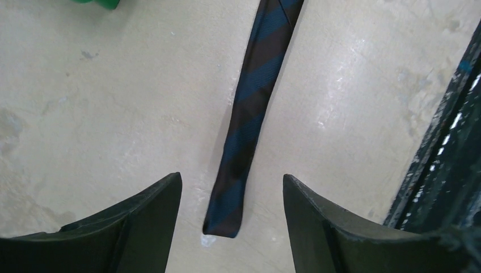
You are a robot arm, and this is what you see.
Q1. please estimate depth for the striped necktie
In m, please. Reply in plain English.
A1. Looks like 0.250 m.

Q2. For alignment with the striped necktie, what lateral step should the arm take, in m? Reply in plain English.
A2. Best guess: 0.043 m to the right.

